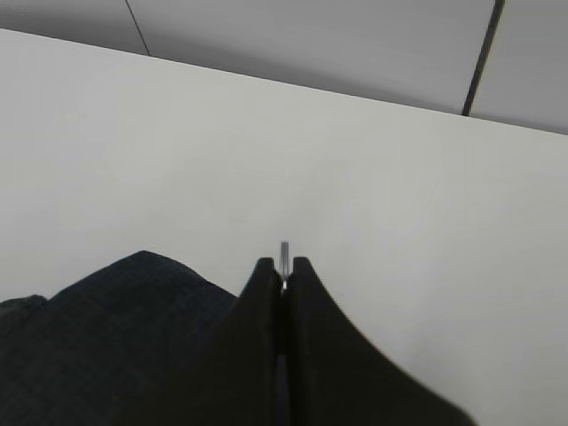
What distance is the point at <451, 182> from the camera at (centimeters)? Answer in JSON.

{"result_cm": 37.2}

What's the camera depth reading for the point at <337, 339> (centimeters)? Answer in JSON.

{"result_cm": 7.9}

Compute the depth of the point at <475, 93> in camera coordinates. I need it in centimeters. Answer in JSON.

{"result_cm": 40.2}

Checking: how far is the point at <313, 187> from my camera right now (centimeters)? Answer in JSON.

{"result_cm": 38.8}

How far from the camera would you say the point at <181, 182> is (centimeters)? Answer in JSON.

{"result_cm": 41.2}

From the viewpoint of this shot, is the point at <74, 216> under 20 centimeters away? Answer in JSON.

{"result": false}

